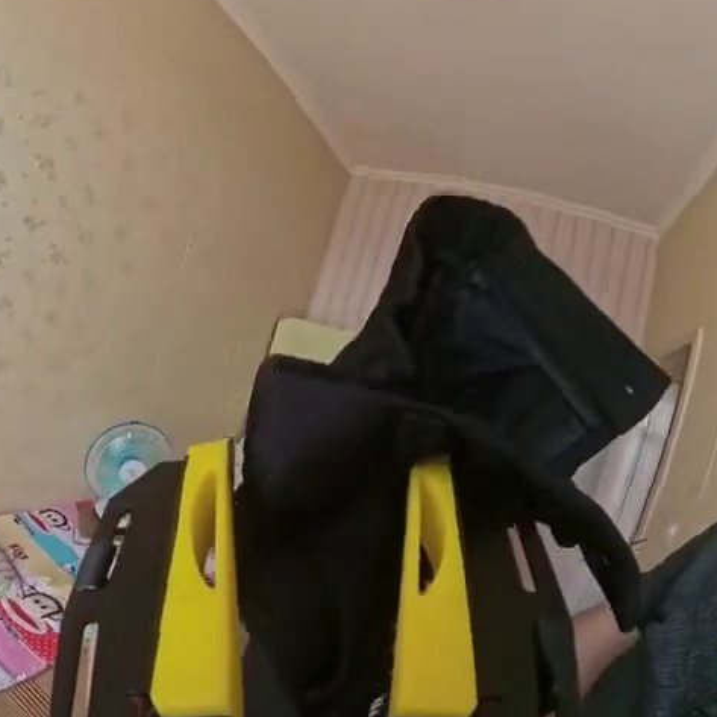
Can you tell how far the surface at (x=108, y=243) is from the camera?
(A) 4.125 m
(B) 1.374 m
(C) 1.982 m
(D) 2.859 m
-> (B)
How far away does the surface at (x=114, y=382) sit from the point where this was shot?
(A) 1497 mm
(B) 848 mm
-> (A)
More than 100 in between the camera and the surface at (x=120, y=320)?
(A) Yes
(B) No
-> (B)
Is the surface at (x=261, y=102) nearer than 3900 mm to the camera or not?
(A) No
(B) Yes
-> (B)
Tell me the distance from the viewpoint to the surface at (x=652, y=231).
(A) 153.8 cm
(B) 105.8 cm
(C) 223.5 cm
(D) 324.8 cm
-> (C)
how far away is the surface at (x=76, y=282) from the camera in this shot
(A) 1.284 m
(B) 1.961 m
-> (A)
